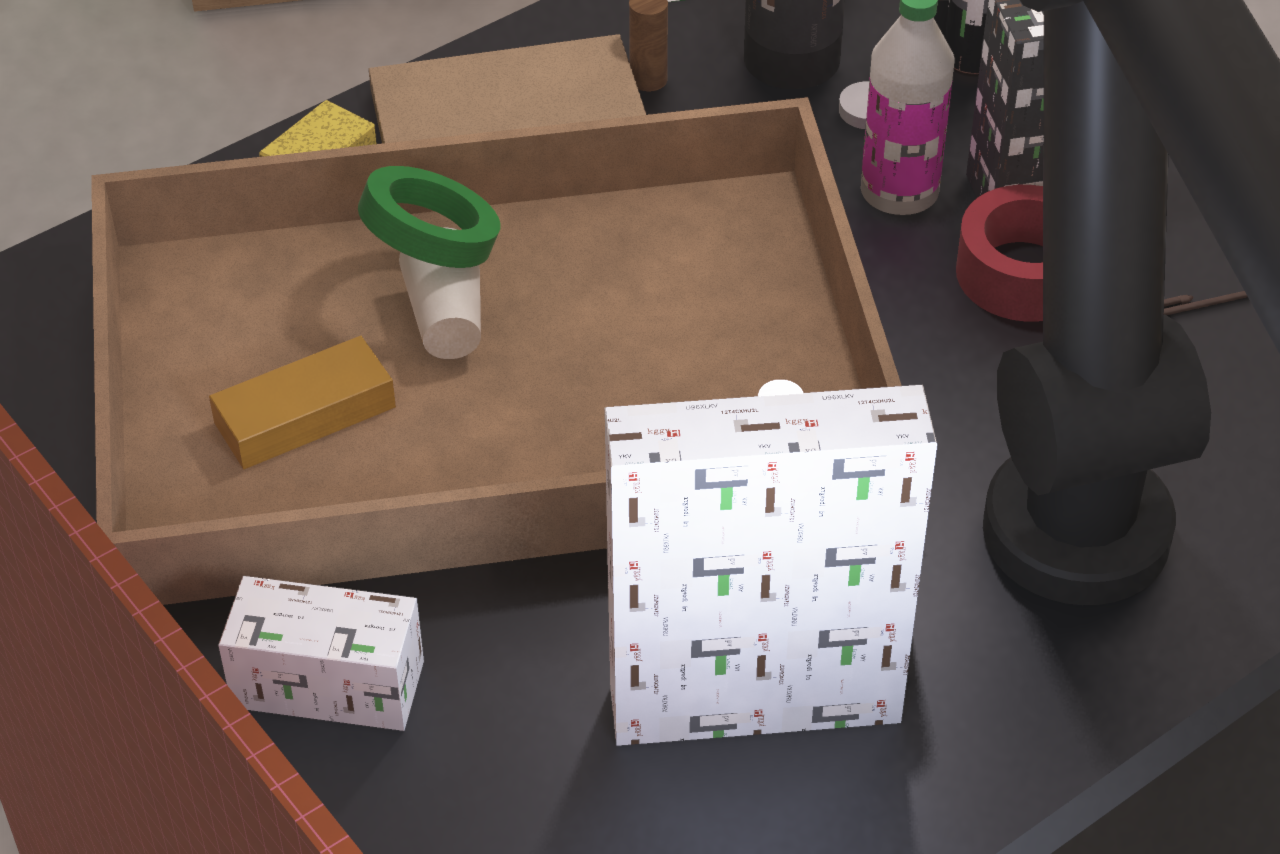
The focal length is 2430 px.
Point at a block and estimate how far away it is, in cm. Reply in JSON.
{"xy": [302, 401], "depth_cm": 187.6}
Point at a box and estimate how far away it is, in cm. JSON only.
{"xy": [323, 652], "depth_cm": 166.4}
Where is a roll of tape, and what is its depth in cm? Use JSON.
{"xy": [423, 234], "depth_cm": 189.2}
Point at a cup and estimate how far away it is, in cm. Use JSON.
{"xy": [444, 305], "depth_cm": 191.2}
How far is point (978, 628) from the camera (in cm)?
177.0
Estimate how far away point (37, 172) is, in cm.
337.9
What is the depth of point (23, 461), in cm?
166.8
